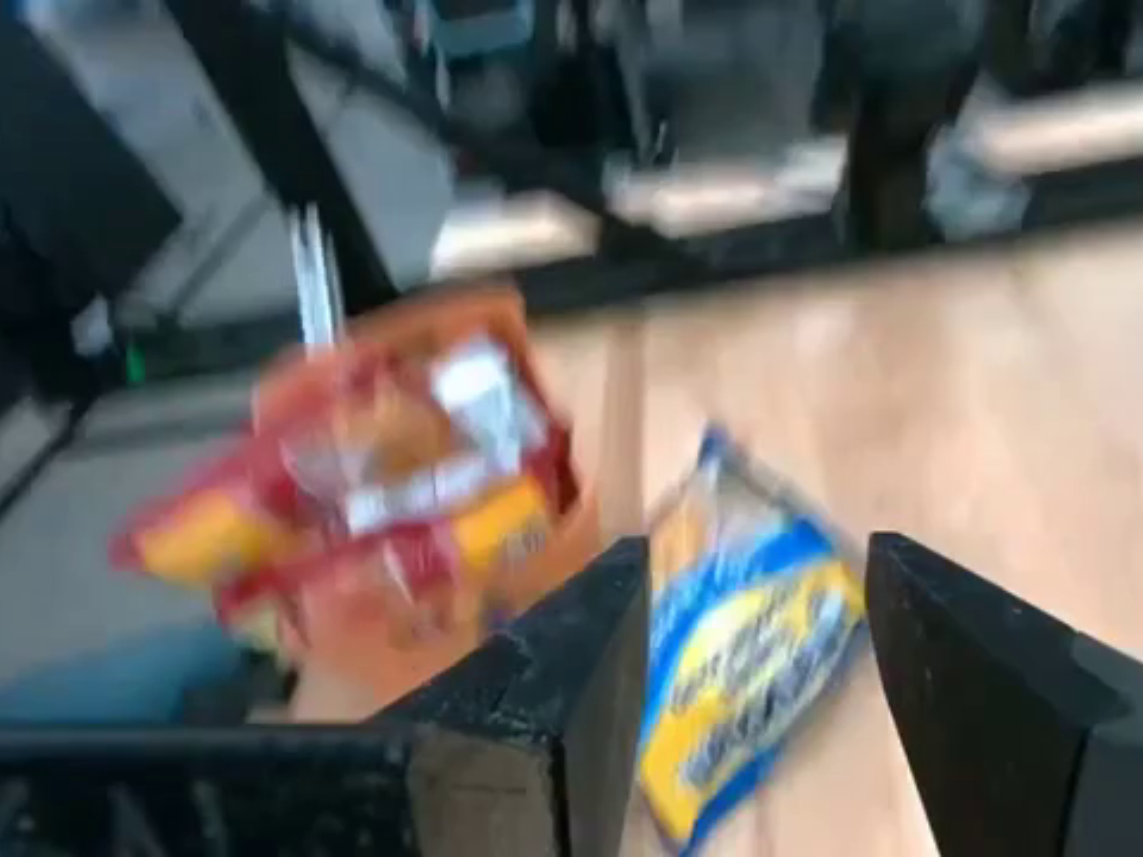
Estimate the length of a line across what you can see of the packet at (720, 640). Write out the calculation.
Physical span: about 12.1 cm
Edge pixels: (641, 778), (797, 508)
Span in the image = sqrt((797 - 641)^2 + (778 - 508)^2) = 312 px
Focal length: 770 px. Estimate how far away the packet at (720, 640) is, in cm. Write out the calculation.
Distance = focal length * physical span / span in the image = 770 * 12.1 / 312 = 29.9 cm
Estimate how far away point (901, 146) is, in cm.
46.1
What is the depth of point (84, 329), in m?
0.552
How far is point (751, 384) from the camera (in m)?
0.450
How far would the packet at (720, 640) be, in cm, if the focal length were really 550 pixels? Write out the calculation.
Distance = focal length * physical span / span in the image = 550 * 12.1 / 312 = 21.3 cm
